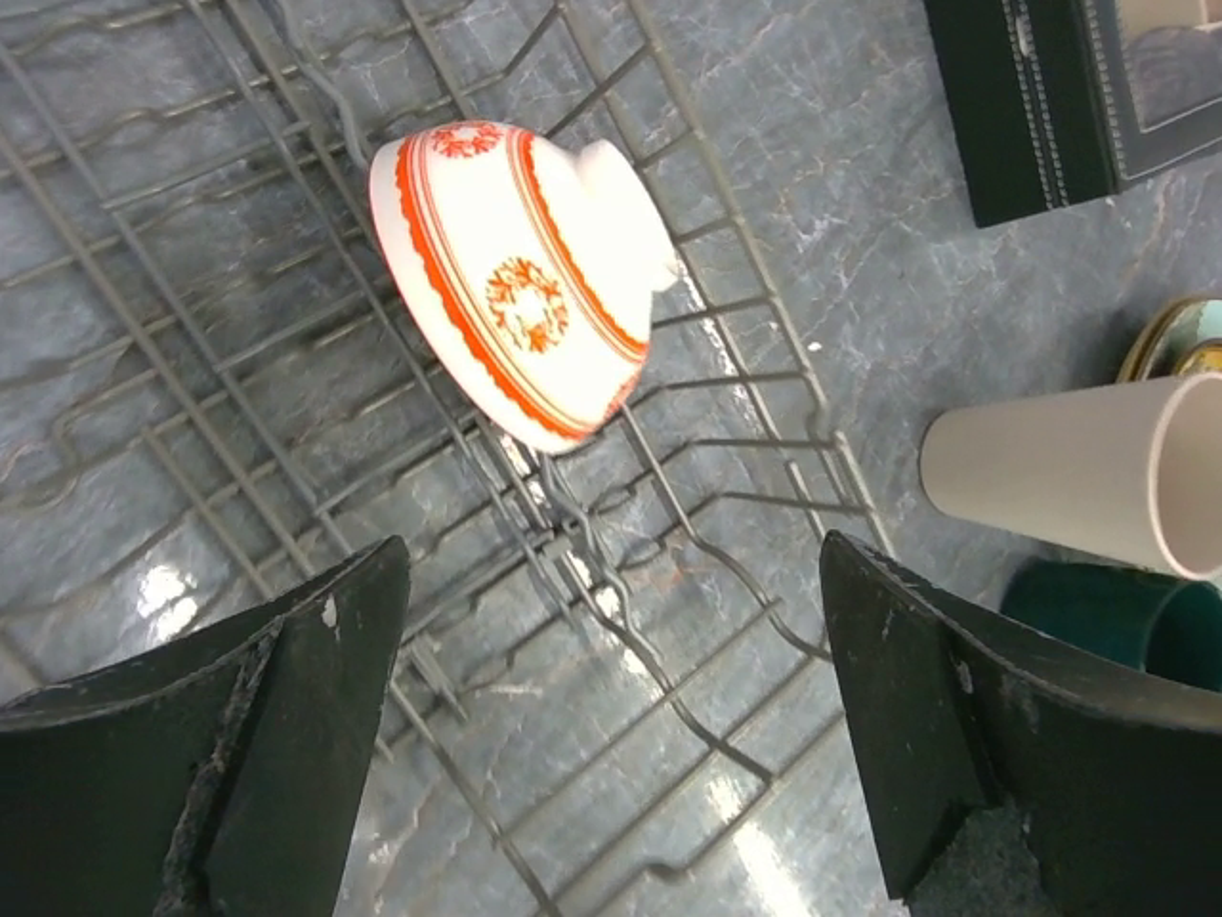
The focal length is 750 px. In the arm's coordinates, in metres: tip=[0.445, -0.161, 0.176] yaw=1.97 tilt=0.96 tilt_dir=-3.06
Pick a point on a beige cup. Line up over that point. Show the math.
Beige cup: at (1110, 472)
Spot straight below the gripper: (451, 511)
Offset right in the image ~ 0.252 m
Offset up in the image ~ 0.015 m
Image right, in the arm's axes = (cos(yaw), sin(yaw)) = (cos(1.97), sin(1.97)) = (-0.389, 0.921)
Image up, in the arm's axes = (-sin(yaw), cos(yaw)) = (-0.921, -0.389)
Move = offset right * image right + offset up * image up = 0.252 * (-0.389, 0.921) + 0.015 * (-0.921, -0.389) = (-0.112, 0.226) m
Target = tip + move = (0.445, -0.161) + (-0.112, 0.226) = (0.333, 0.065) m
Length of the move = sqrt((-0.112)**2 + 0.226**2) = 0.252 m
Lined up before the move (within 0.02 m)? 0.252 >= 0.02, so no
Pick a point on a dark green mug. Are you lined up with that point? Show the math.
Dark green mug: at (1135, 619)
Spot straight below the gripper: (451, 511)
Offset right in the image ~ 0.336 m
Offset up in the image ~ -0.061 m
Image right, in the arm's axes = (cos(yaw), sin(yaw)) = (cos(1.97), sin(1.97)) = (-0.389, 0.921)
Image up, in the arm's axes = (-sin(yaw), cos(yaw)) = (-0.921, -0.389)
Move = offset right * image right + offset up * image up = 0.336 * (-0.389, 0.921) + (-0.061) * (-0.921, -0.389) = (-0.075, 0.333) m
Target = tip + move = (0.445, -0.161) + (-0.075, 0.333) = (0.370, 0.172) m
Length of the move = sqrt((-0.075)**2 + 0.333**2) = 0.341 m
Lined up (within 0.02 m)? 0.341 >= 0.02, so no
